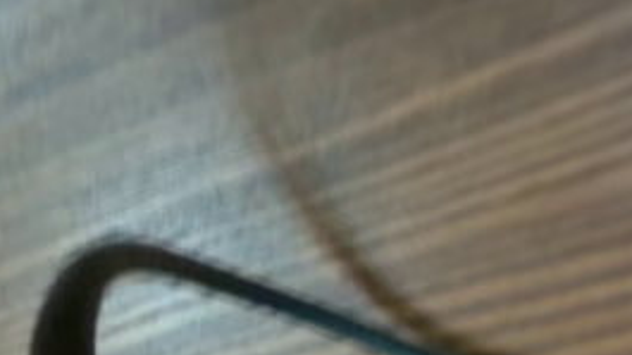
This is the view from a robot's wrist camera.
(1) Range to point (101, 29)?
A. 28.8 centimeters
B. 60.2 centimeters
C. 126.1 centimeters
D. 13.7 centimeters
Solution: D
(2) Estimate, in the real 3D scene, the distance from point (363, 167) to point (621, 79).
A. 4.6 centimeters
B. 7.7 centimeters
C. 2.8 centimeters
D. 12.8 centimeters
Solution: A
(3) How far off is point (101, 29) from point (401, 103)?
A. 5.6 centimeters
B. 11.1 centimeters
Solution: A
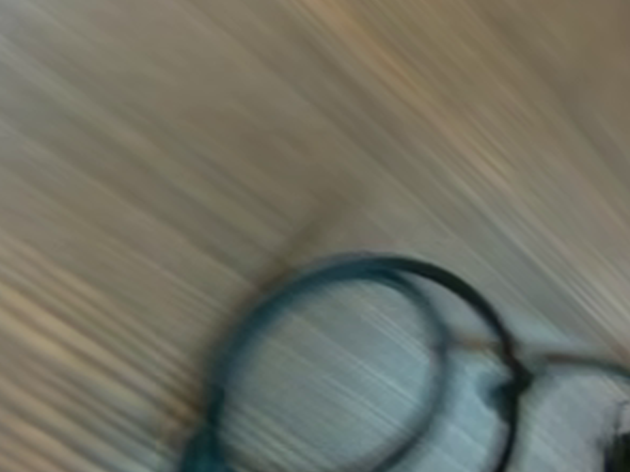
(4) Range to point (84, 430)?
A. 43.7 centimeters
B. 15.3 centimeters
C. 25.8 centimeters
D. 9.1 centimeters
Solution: C
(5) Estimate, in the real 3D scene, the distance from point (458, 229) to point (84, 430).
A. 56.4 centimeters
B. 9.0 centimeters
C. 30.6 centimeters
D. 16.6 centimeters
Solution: D
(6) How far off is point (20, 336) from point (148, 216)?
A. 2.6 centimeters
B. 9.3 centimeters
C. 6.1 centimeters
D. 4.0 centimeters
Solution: C
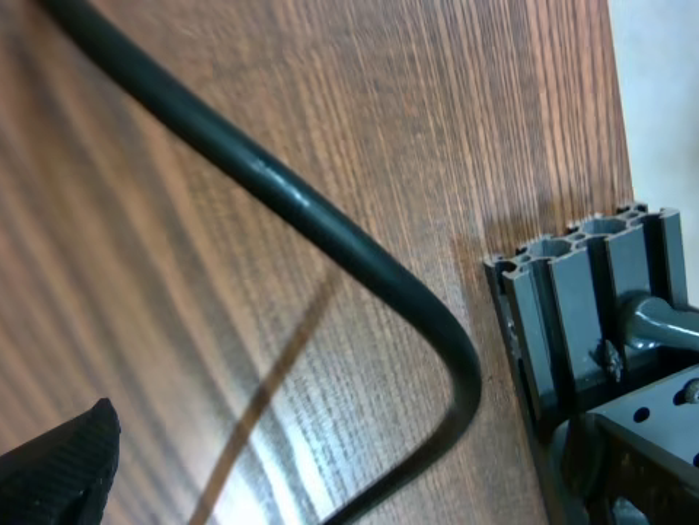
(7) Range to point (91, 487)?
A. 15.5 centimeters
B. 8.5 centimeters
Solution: B
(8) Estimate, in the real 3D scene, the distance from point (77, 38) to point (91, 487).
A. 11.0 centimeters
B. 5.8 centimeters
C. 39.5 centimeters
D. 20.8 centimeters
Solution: A
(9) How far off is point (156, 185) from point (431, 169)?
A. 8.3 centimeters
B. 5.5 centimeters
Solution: A
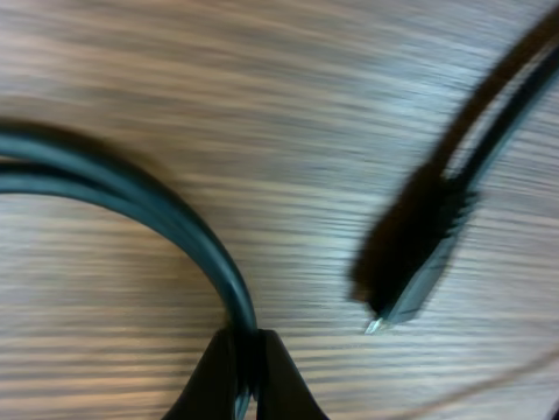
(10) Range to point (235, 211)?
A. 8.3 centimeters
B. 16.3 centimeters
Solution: A
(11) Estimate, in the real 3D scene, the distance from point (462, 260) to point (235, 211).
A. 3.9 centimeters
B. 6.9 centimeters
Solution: B
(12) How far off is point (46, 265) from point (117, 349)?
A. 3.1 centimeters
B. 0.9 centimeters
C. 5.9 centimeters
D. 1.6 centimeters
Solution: A
